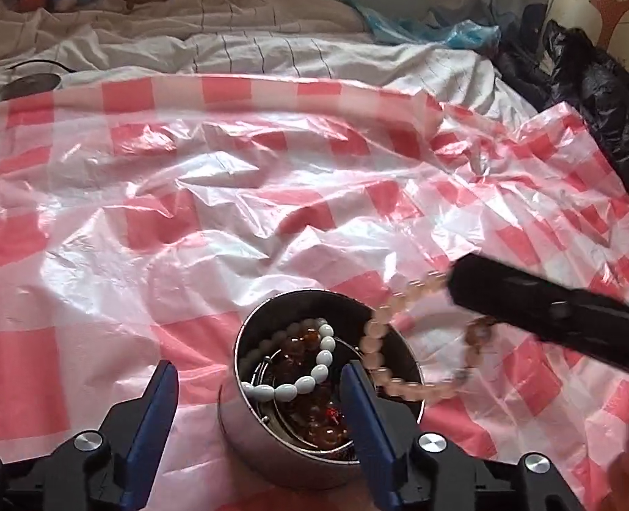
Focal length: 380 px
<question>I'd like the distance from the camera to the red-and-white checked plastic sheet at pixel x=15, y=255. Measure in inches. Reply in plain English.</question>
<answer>Along the camera's viewing axis, the red-and-white checked plastic sheet at pixel x=15, y=255 is 6.9 inches out.</answer>
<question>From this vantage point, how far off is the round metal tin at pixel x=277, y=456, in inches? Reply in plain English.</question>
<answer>The distance between the camera and the round metal tin at pixel x=277, y=456 comes out to 5.6 inches.</answer>
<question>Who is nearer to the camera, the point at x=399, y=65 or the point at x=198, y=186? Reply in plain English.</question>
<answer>Of the two, the point at x=399, y=65 and the point at x=198, y=186, the one nearest the camera is the point at x=198, y=186.</answer>
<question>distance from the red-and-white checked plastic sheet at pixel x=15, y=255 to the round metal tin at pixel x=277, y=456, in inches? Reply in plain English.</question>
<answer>The straight-line distance between the red-and-white checked plastic sheet at pixel x=15, y=255 and the round metal tin at pixel x=277, y=456 is 7.4 inches.</answer>
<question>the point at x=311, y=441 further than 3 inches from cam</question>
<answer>yes</answer>
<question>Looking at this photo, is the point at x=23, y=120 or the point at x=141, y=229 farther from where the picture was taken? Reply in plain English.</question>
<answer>When the point at x=23, y=120 and the point at x=141, y=229 are compared by camera distance, the farther is the point at x=23, y=120.</answer>
